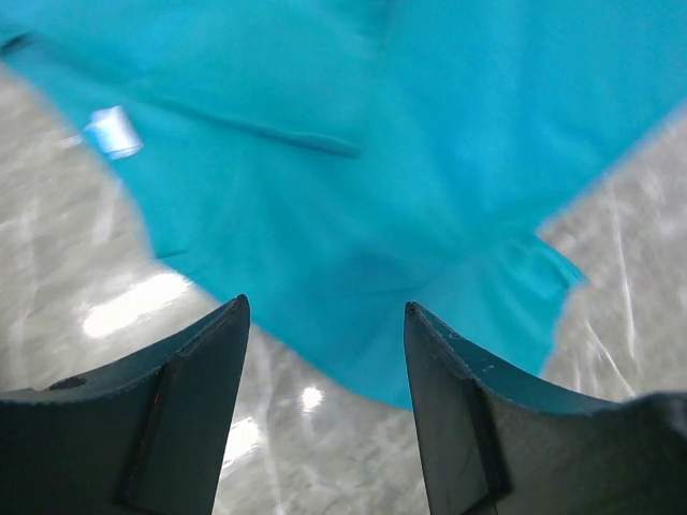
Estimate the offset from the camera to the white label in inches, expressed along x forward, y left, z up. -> (10.3, 5.7, 3.3)
